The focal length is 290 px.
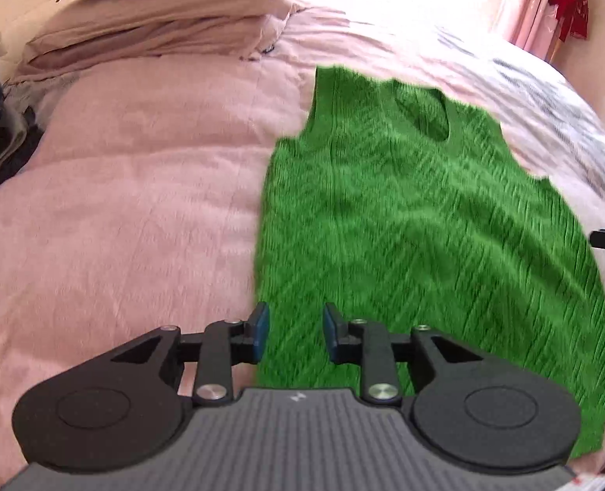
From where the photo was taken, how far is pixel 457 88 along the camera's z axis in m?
0.45

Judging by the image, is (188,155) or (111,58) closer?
(188,155)

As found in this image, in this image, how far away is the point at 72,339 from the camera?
0.16 m

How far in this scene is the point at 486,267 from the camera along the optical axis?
0.662 ft

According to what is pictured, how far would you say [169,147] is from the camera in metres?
0.30

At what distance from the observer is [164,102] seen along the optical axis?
0.34 meters

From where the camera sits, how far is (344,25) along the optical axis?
595 millimetres

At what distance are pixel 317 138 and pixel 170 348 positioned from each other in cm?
28.2

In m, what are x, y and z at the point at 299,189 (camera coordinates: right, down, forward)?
(-0.003, -0.051, 0.263)

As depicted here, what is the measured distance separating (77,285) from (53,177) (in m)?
0.21

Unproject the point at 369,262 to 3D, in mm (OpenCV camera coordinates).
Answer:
(51, 13, 218)

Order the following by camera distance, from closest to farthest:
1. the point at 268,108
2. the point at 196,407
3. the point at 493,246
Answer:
the point at 196,407, the point at 493,246, the point at 268,108

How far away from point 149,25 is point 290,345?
63.3 centimetres

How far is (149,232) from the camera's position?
216 millimetres

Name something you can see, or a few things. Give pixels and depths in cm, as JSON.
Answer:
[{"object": "pink duvet", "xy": [122, 224], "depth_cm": 22.0}]

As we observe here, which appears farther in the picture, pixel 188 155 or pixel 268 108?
pixel 268 108

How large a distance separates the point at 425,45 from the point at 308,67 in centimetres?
41.0

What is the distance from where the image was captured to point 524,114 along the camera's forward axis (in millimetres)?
439
